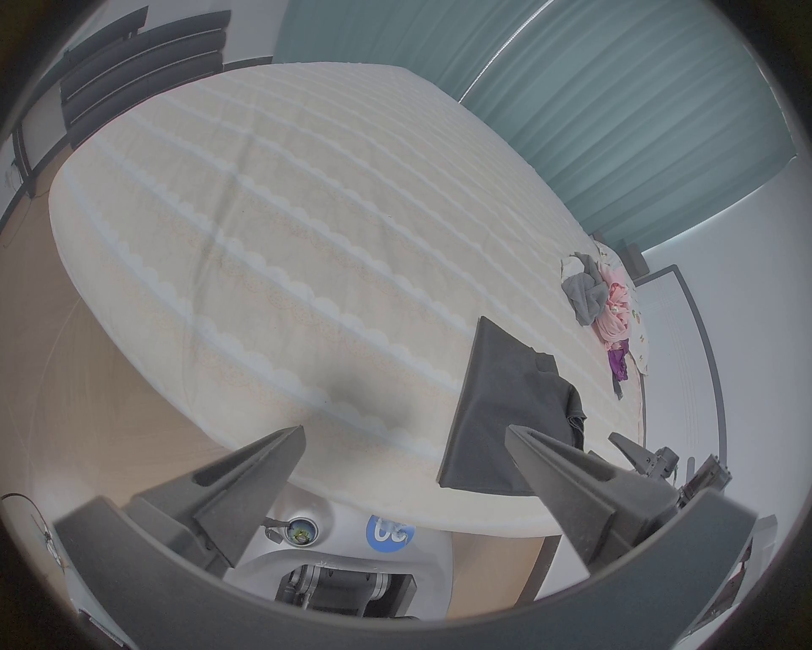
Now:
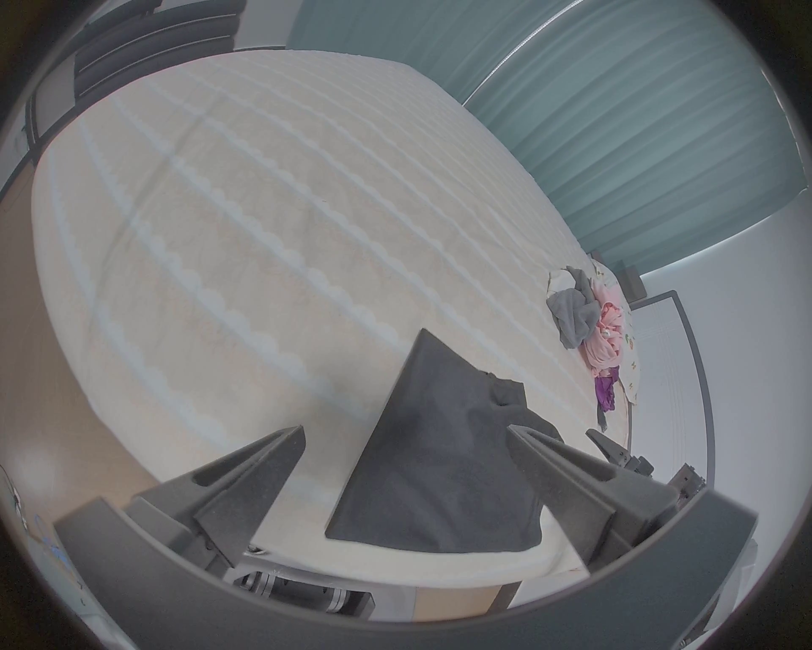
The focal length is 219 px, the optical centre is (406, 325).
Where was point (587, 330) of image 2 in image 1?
[598, 308]
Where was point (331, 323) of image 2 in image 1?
[421, 317]
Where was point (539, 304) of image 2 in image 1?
[556, 289]
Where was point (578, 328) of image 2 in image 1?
[591, 307]
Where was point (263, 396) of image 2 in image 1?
[384, 380]
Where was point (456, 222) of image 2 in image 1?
[486, 225]
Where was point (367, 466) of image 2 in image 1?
[464, 424]
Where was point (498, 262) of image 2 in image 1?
[522, 256]
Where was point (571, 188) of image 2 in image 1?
[569, 174]
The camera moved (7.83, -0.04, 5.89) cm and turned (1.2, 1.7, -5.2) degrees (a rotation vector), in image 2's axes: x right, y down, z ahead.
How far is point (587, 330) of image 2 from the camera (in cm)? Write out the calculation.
In image 1: (598, 308)
Lens distortion: too large to triangulate
Depth by eye ≈ 43.1 cm
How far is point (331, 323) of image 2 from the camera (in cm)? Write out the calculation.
In image 1: (421, 317)
Lens distortion: small
Without the rotation = (421, 317) rotated by (-1.2, -1.7, 5.2) degrees = (415, 323)
Disparity in x = 415 - 331 = 84 px
Pixels from centre = 415 - 406 = 9 px
Depth = (focal length * move right - pixels from centre * move ahead) / disparity = (219 * 7.83 - 9 * 5.89) / 84 = (1714.77 - 53.01) / 84 = 1661.76 / 84 = 19.8 cm
